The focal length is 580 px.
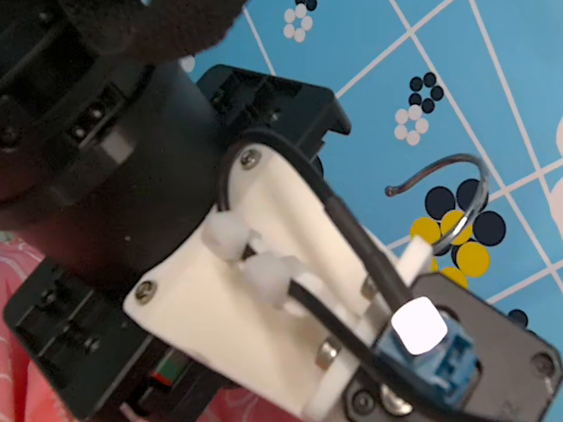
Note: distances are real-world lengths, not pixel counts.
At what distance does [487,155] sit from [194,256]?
47.3cm

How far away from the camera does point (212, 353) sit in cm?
13.7

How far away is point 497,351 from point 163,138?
0.09 meters

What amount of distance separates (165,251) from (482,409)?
0.282ft

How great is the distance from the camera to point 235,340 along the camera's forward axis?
0.449 ft

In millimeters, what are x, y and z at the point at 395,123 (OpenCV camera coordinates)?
(126, -87, 607)

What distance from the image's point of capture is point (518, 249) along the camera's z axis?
0.55 metres

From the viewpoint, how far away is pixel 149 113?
14.0 centimetres

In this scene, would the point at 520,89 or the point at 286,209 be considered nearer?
the point at 286,209

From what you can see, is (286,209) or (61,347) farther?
(61,347)

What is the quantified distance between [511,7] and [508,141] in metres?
0.12

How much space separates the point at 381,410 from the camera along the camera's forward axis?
109 mm

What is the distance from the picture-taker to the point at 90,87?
0.13 metres

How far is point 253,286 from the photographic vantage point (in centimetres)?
13.1

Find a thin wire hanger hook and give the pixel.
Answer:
(482,190)

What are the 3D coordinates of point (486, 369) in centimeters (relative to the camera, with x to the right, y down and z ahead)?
(4.1, 2.9, 10.9)

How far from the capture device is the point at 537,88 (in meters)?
0.53
